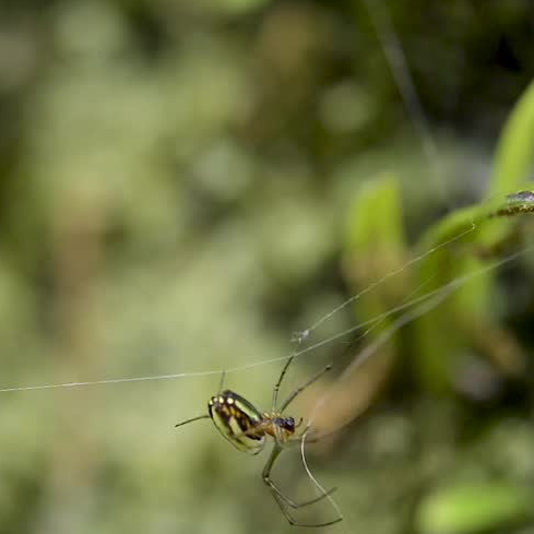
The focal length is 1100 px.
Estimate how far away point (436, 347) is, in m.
0.079
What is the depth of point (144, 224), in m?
0.098
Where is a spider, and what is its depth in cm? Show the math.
Location: (257, 434)
Endpoints: (222, 376), (319, 526)
Apparent size = √((319 - 222)² + (526 - 376)²) = 179 px
Actual size ≈ 1.1 cm
Depth = focal length · actual size / apparent size = 1100 · 1.1 / 179 = 6.8 cm
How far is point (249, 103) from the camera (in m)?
0.095
